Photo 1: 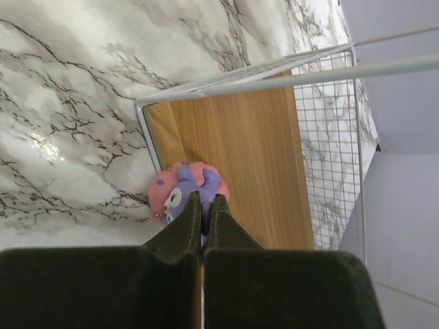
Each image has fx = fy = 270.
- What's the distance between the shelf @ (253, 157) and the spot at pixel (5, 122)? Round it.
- 0.20 metres
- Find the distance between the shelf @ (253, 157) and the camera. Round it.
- 0.28 metres
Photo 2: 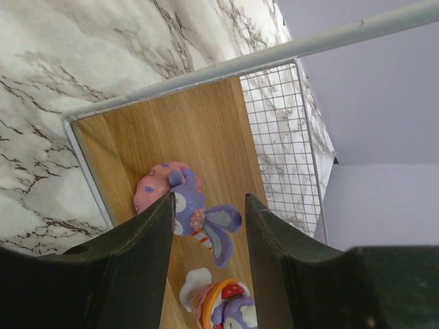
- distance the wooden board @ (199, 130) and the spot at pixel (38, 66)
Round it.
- 0.13 metres
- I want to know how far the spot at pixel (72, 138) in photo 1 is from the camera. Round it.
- 0.17 metres
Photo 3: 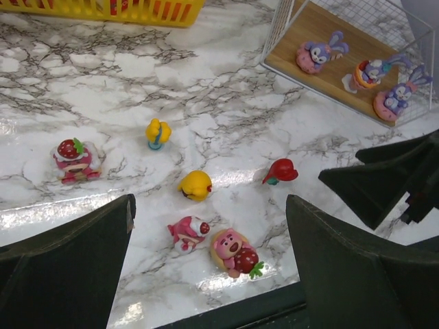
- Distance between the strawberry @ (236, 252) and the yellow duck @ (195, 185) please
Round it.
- 0.10 metres
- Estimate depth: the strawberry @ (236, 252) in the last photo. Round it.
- 0.34 metres
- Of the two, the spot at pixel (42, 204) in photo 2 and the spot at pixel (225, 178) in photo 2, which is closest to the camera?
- the spot at pixel (42, 204) in photo 2
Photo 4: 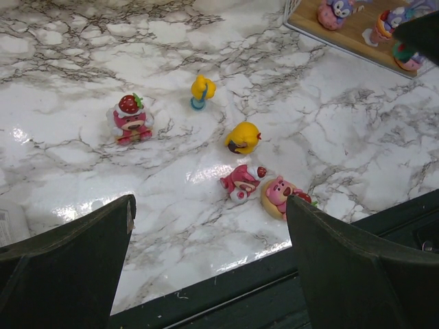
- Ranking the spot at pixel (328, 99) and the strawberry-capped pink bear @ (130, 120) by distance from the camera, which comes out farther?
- the spot at pixel (328, 99)
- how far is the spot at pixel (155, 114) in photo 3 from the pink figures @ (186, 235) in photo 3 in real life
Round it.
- 0.18 metres
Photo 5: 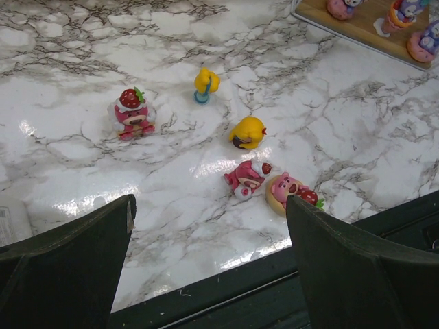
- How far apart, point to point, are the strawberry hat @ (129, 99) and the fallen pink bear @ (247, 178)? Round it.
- 0.16 metres
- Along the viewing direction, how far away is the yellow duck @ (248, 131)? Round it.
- 0.33 metres
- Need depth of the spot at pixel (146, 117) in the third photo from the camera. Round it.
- 0.38 metres
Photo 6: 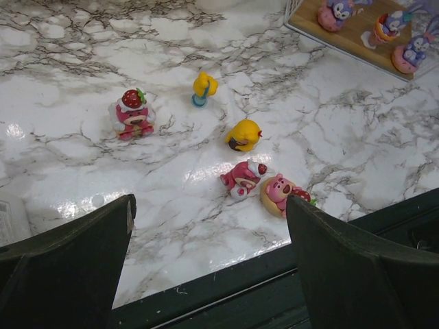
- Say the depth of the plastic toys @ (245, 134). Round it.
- 0.35 metres
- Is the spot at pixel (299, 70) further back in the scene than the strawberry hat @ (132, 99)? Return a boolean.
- true
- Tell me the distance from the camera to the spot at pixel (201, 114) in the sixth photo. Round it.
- 0.39 metres
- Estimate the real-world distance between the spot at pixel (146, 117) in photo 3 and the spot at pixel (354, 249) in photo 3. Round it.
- 0.35 metres
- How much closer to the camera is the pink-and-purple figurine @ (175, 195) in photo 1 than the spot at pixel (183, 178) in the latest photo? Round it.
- 0.19 metres
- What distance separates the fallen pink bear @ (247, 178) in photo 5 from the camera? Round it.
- 0.32 metres
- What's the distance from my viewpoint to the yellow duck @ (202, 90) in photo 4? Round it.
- 0.35 metres
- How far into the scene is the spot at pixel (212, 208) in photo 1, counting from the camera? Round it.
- 0.12 metres
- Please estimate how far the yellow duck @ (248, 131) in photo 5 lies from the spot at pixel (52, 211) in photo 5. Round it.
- 0.25 metres
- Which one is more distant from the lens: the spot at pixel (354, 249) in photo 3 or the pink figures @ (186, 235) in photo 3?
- the pink figures @ (186, 235) in photo 3
